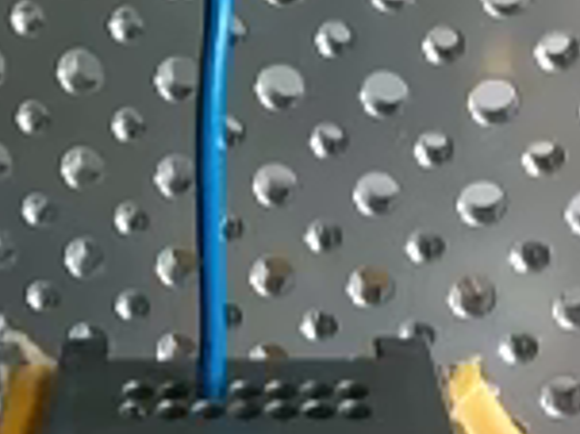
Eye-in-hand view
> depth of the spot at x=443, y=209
22.6 centimeters
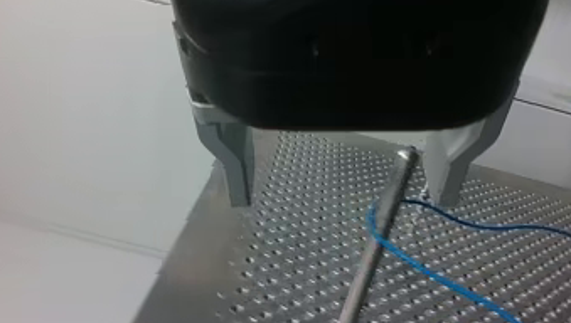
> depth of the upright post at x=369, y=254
29.4 centimeters
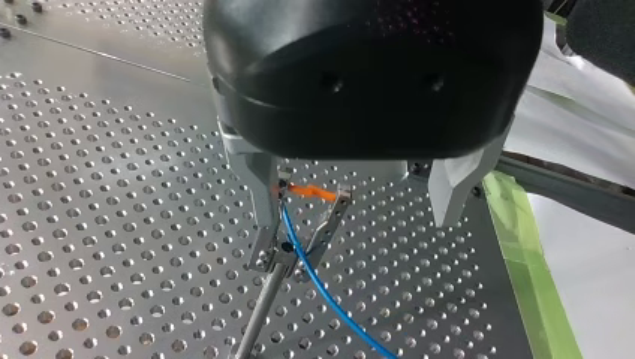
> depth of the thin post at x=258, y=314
24.9 centimeters
